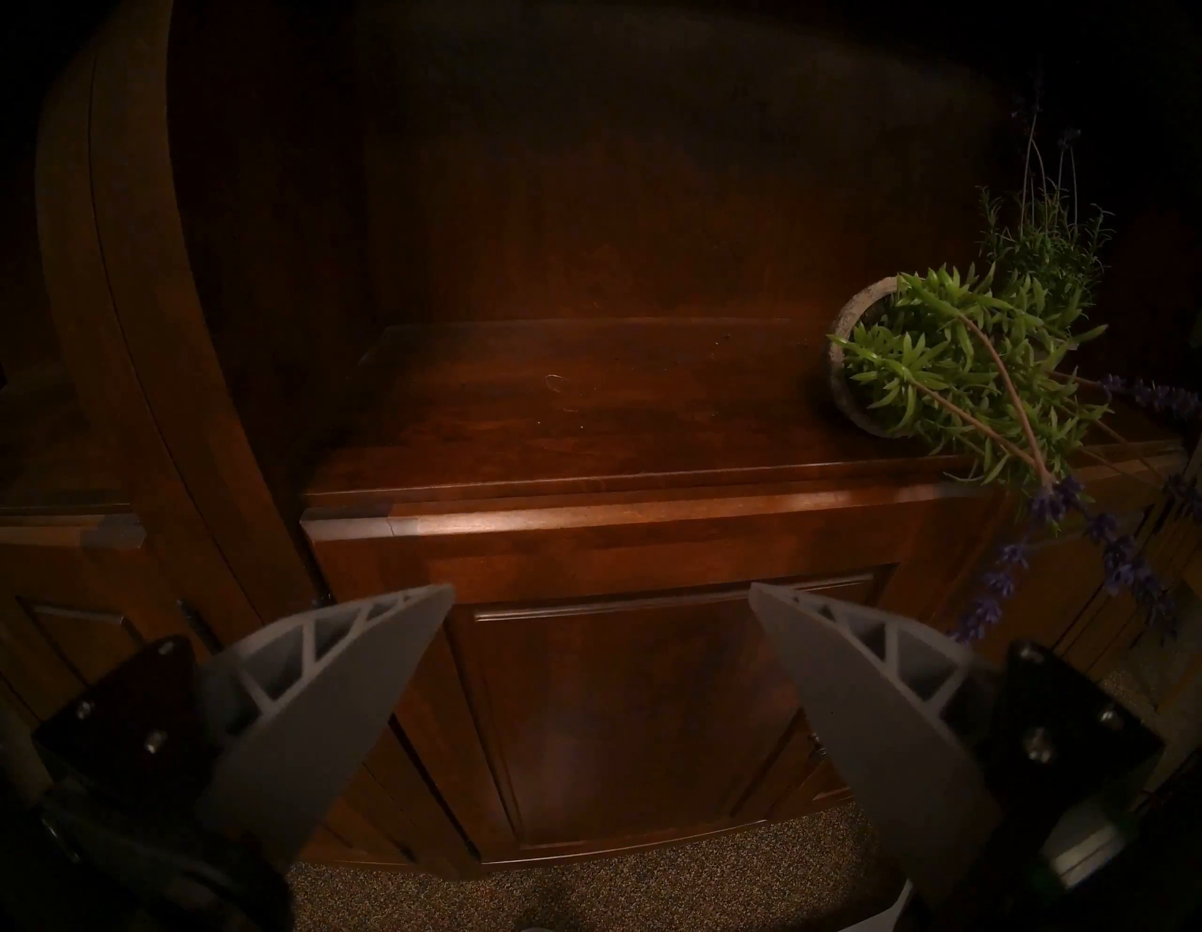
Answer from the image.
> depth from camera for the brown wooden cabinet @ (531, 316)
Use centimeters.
Approx. 45.9 centimetres
